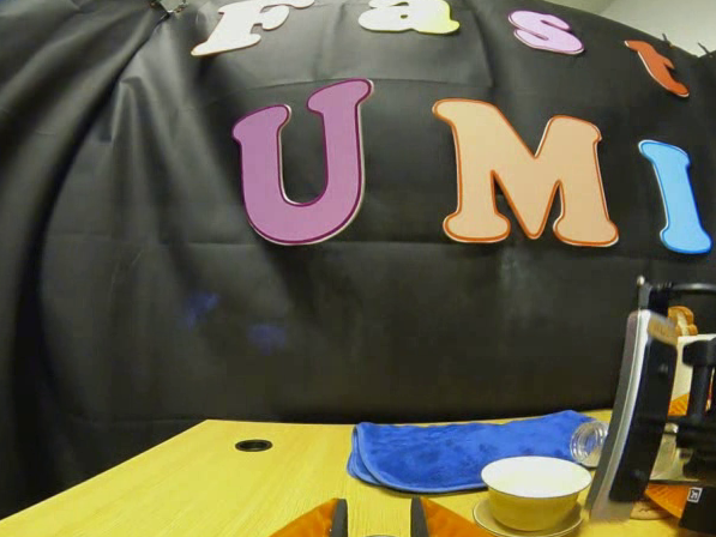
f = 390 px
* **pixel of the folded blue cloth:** [452, 453]
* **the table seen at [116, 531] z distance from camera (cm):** 18.8
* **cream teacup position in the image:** [535, 487]
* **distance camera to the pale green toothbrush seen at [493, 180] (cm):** no pale green toothbrush visible
